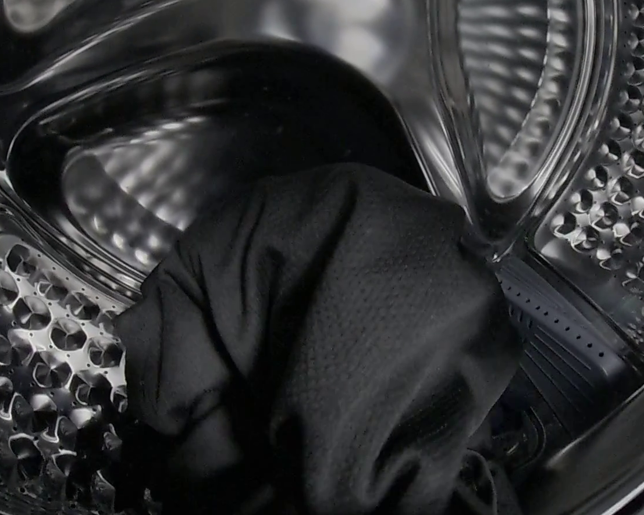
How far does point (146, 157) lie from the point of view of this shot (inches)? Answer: Around 7.2 in.
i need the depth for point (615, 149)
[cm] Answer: Estimated at 17.7 cm.
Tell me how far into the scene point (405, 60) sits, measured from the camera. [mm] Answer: That's 158 mm.
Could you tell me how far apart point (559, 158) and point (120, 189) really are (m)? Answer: Roughly 0.370 m.
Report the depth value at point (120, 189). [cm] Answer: Roughly 19.4 cm from the viewpoint.
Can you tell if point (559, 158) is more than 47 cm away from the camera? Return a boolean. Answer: False
